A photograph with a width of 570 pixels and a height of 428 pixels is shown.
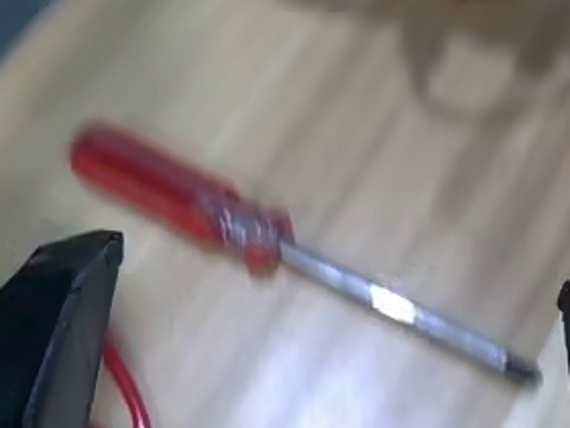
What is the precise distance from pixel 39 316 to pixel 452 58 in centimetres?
24.6

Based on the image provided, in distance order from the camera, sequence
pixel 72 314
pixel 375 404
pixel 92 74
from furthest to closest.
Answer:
1. pixel 92 74
2. pixel 375 404
3. pixel 72 314

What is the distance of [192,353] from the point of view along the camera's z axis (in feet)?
0.911

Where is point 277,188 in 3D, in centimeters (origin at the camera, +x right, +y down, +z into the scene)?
(-0.3, -0.9, 30.0)

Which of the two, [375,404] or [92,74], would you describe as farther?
[92,74]

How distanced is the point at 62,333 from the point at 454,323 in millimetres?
192

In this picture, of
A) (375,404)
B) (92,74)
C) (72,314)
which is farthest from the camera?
(92,74)

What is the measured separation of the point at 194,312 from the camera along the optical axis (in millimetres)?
284

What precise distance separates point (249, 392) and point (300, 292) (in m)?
0.039

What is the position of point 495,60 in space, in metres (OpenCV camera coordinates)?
(0.080, -0.058, 0.307)

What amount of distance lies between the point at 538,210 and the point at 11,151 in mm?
205

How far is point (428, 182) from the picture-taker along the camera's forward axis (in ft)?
0.952

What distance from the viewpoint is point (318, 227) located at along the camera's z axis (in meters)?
0.290

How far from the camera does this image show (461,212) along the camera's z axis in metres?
0.283

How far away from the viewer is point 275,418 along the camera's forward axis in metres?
0.263

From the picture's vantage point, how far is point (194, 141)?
314mm

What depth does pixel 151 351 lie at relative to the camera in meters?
0.280

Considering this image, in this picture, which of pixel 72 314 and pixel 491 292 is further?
pixel 491 292

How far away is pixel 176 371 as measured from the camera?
0.905 ft

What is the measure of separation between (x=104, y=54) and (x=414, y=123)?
133mm

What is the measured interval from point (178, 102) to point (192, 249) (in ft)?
0.211

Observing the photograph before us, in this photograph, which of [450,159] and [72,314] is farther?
[450,159]

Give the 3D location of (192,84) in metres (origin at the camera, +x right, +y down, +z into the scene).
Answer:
(-0.038, -0.051, 0.326)
